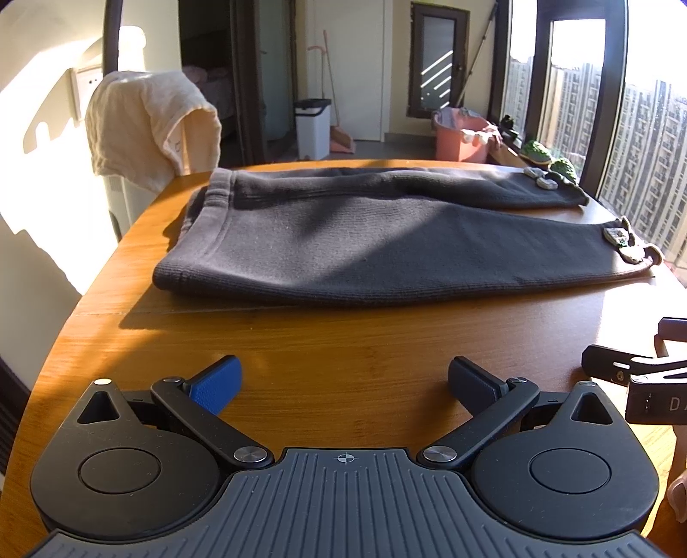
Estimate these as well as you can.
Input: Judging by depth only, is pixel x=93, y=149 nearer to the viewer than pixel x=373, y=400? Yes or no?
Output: No.
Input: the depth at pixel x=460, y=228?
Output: Approx. 25.5 centimetres.
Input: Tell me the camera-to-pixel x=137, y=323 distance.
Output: Approx. 17.8 centimetres.
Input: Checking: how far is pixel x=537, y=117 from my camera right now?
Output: Approx. 144.5 centimetres.
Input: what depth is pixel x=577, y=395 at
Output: Approx. 7.4 centimetres.
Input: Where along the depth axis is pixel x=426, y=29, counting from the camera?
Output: Approx. 175.3 centimetres.
